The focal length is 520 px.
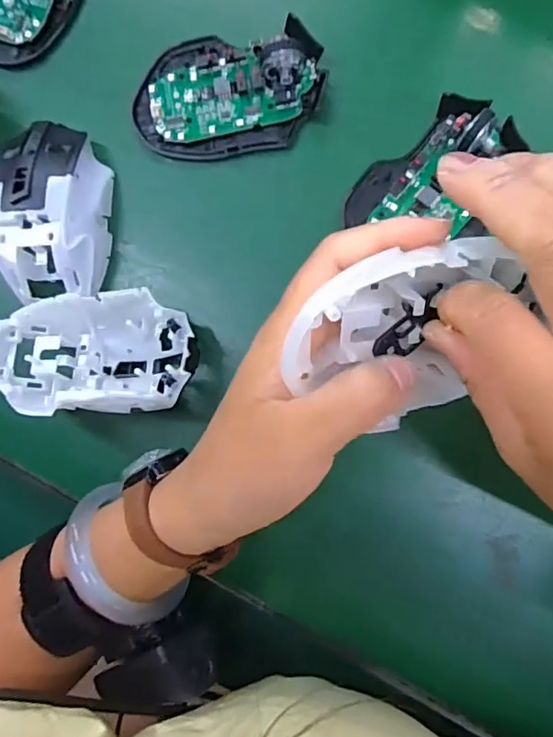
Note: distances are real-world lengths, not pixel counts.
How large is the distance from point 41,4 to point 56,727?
39.7 centimetres

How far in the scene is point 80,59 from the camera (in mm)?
341

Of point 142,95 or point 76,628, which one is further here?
point 142,95

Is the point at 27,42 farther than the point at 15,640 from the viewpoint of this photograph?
Yes

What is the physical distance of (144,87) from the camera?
0.329 metres

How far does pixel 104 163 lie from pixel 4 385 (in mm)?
148

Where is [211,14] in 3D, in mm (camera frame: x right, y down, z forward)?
(-38, -214, 327)

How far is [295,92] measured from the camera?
1.012ft

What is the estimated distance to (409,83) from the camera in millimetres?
345

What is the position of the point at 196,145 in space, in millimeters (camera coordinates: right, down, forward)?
(-47, -134, 324)

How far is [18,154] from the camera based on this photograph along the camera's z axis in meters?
0.317

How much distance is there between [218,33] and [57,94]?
0.108 meters

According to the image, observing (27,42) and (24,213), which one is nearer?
(24,213)

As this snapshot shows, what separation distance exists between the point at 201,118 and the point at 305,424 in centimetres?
22.9

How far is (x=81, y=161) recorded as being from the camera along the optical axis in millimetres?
316

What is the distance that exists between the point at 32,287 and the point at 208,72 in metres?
0.165

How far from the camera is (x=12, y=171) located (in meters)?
0.306

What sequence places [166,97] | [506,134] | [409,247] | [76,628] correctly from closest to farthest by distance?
[409,247], [76,628], [506,134], [166,97]

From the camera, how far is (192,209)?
0.331 meters

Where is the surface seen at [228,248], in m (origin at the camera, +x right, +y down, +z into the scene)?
(-0.029, -0.075, 0.332)

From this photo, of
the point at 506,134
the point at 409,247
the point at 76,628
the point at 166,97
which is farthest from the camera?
the point at 166,97

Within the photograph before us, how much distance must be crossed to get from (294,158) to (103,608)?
0.874ft

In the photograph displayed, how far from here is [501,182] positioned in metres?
0.143
